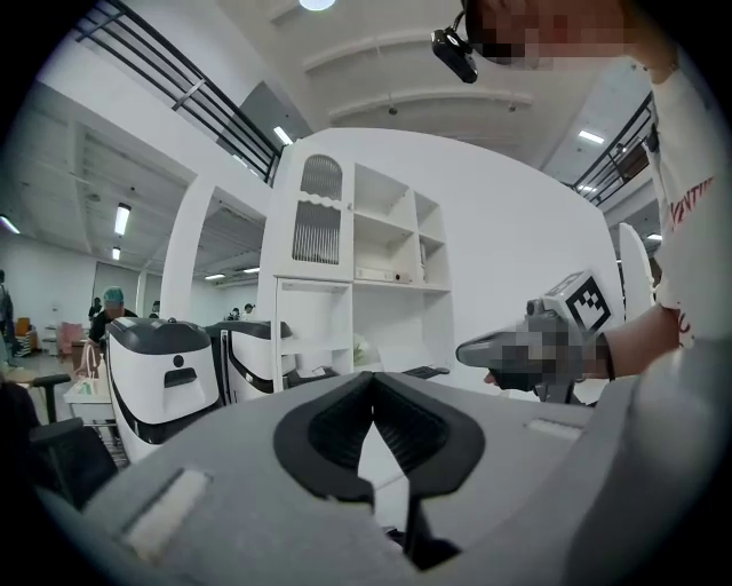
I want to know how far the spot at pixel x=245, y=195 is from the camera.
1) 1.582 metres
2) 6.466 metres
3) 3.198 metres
1) 1.582 metres
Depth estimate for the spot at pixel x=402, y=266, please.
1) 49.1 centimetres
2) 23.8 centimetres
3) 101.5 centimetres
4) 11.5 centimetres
3) 101.5 centimetres
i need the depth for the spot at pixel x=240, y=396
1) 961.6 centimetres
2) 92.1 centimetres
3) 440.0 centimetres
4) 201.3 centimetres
2) 92.1 centimetres
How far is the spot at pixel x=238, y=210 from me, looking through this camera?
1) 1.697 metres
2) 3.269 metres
1) 1.697 metres
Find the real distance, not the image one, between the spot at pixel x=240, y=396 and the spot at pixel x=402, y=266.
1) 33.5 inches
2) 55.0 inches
2) 55.0 inches
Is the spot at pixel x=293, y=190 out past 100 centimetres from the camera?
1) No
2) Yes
1) No
